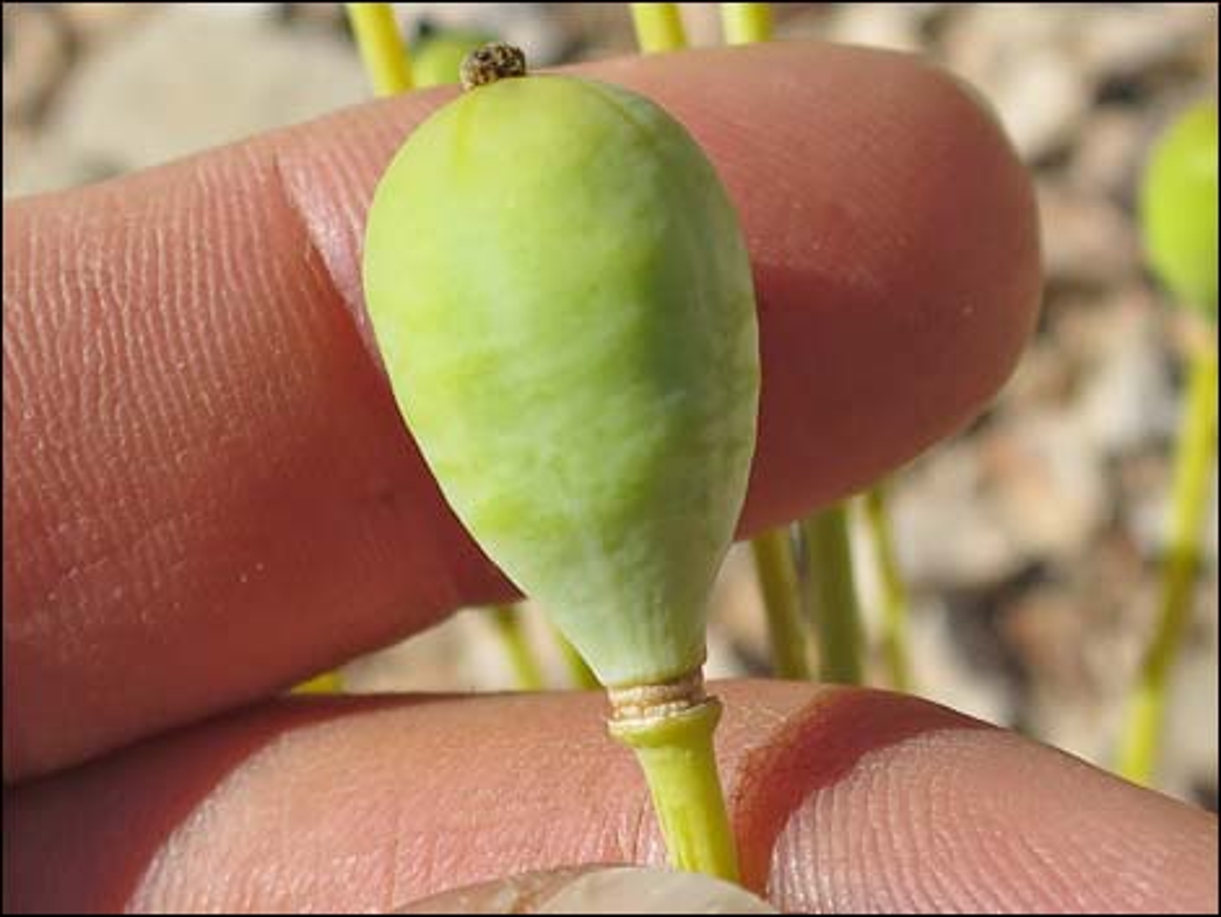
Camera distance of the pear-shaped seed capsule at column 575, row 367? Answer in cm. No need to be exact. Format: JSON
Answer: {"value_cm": 11}
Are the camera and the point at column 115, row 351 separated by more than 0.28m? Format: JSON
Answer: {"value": false}
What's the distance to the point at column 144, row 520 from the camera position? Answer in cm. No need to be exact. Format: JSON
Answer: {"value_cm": 15}
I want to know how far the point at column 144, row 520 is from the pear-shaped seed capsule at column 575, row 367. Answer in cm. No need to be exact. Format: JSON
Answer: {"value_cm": 5}
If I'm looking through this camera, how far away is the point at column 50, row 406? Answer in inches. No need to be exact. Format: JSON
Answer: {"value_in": 6}
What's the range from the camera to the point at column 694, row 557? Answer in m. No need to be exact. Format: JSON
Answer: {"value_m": 0.11}
